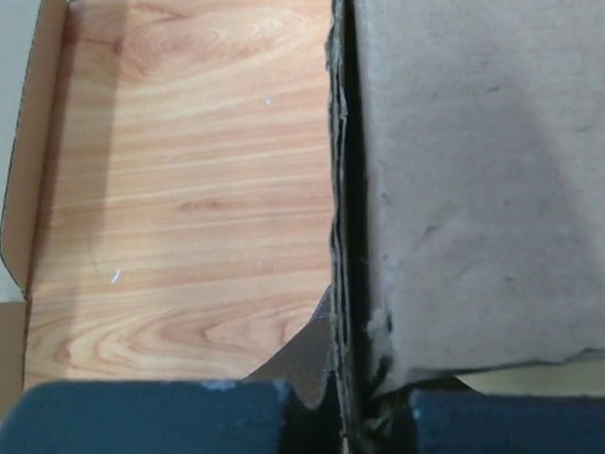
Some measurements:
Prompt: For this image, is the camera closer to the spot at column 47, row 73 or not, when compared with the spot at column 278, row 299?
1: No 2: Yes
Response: 1: No

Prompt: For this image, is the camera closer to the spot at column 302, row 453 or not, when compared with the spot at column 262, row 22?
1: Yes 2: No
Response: 1: Yes

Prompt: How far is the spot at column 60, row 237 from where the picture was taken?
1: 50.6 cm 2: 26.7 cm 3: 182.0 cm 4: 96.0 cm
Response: 2: 26.7 cm

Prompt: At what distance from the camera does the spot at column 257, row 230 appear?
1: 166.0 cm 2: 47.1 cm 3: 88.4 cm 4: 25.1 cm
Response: 4: 25.1 cm

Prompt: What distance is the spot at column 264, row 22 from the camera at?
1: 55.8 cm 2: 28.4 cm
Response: 2: 28.4 cm

